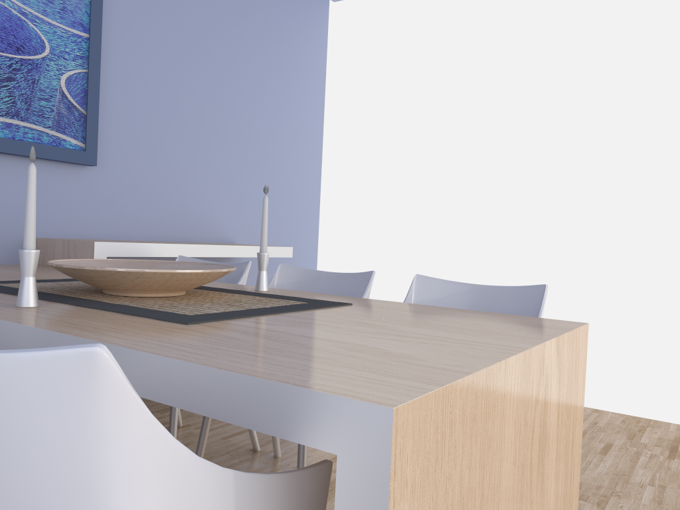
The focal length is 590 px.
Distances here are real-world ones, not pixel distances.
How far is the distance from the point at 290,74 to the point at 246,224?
3.70ft

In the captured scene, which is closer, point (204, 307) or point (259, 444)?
point (204, 307)

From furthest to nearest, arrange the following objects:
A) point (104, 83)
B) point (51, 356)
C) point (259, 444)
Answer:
1. point (104, 83)
2. point (259, 444)
3. point (51, 356)

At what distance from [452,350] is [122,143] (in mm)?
2516

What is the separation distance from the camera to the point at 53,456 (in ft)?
1.78

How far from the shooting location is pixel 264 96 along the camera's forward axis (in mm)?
3882

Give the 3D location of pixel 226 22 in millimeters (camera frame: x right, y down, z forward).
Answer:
(-689, -1408, 3563)

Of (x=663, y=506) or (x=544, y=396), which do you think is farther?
(x=663, y=506)

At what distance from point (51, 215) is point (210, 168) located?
3.39 feet

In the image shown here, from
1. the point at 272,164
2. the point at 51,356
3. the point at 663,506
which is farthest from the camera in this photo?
the point at 272,164

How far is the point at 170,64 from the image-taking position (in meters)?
3.24

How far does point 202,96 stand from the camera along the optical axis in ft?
11.3

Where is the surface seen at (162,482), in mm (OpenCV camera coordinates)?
(-174, 223, 577)

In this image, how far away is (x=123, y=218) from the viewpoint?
3041 millimetres

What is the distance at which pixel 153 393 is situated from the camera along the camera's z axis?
2.77 ft

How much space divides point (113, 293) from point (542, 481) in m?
1.12

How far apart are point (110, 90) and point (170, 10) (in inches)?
24.5

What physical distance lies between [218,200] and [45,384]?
10.3 feet

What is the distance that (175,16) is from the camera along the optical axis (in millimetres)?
3248

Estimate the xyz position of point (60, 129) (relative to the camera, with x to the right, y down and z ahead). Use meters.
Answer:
(-1.26, -0.57, 2.67)

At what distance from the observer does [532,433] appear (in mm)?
1083

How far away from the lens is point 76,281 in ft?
6.20

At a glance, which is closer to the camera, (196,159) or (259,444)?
(259,444)
